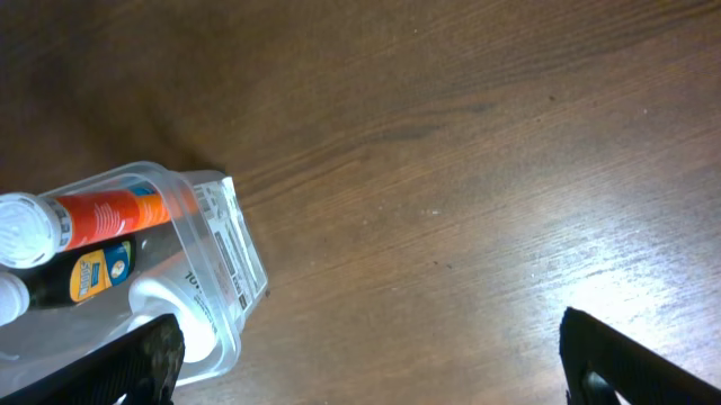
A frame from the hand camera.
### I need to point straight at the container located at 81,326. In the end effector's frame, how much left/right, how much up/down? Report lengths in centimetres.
25.4 centimetres left; 17.1 centimetres down

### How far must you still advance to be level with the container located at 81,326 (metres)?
0.180 metres

